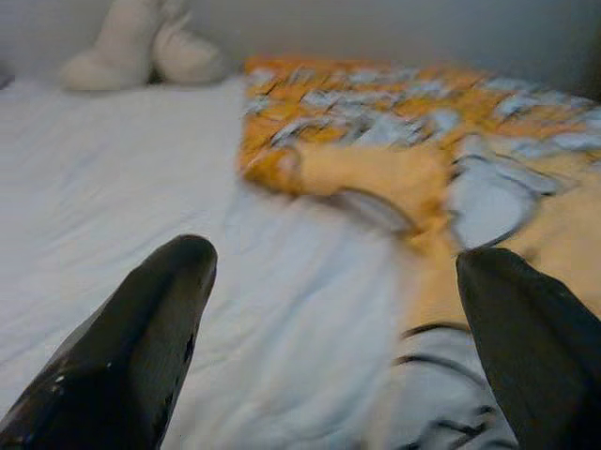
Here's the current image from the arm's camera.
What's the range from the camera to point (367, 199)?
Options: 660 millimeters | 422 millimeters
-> 422 millimeters
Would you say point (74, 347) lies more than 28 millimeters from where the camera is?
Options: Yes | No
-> Yes
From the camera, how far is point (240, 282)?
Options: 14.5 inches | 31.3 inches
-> 14.5 inches
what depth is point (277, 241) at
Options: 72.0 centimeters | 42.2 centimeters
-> 42.2 centimeters
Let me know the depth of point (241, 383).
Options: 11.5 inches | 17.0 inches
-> 11.5 inches
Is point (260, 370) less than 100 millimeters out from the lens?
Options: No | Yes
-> No
